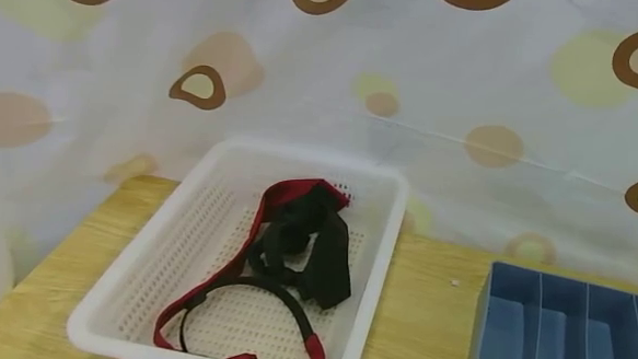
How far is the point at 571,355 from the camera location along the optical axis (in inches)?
24.81

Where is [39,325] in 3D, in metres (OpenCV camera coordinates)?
(-0.289, 0.173, 0.683)

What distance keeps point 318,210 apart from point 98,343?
0.977 ft

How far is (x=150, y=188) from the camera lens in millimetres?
833

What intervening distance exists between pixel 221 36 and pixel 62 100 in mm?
184

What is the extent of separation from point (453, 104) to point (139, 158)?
438 millimetres

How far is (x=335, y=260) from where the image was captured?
0.717 meters

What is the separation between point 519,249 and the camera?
0.745 metres

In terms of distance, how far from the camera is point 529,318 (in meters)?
0.663

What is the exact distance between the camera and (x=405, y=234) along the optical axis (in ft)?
2.578

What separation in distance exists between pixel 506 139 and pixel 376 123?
0.166 m

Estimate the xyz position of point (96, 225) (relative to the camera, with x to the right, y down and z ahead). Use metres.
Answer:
(-0.275, 0.064, 0.790)

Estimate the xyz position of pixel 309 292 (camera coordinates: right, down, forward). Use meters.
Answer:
(-0.010, 0.148, 0.674)

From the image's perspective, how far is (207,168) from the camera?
746mm

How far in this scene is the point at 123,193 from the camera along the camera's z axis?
0.828 m

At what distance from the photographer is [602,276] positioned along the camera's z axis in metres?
0.724

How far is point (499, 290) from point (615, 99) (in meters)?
0.317
